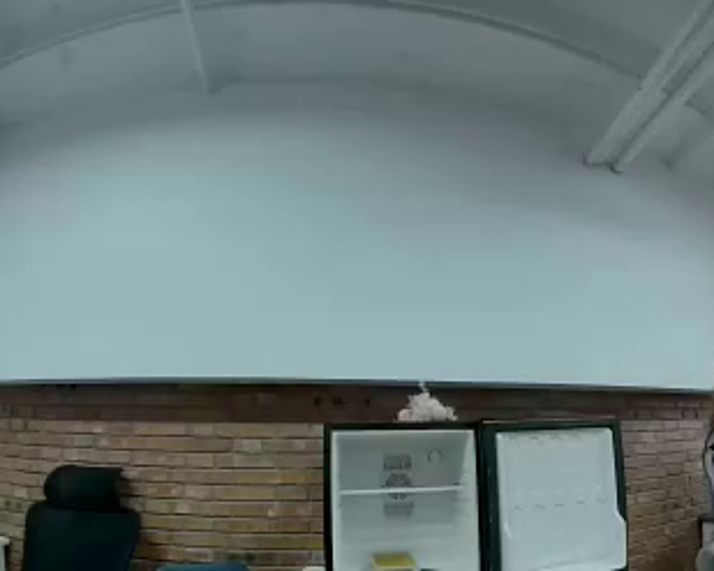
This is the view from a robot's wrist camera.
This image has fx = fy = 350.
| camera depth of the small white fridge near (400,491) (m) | 0.9 |
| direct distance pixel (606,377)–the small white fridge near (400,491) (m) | 1.1 |
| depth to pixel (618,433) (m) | 0.8 |
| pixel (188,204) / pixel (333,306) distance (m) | 0.8 |
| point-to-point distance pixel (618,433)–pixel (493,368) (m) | 0.5 |
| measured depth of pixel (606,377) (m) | 1.3 |
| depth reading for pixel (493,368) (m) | 1.3 |
